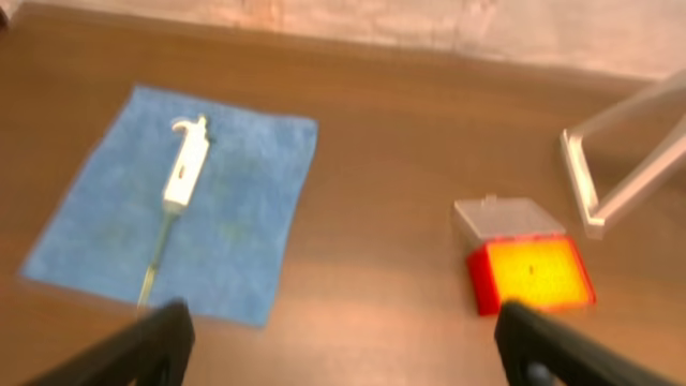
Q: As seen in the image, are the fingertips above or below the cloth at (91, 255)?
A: Below
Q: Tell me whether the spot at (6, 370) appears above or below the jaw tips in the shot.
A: Below
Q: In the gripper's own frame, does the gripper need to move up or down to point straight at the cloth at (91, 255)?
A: Down
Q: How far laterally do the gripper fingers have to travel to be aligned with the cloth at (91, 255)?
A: Left by 31.8 cm
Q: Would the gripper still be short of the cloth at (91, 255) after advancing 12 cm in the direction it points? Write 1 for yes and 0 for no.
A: 1
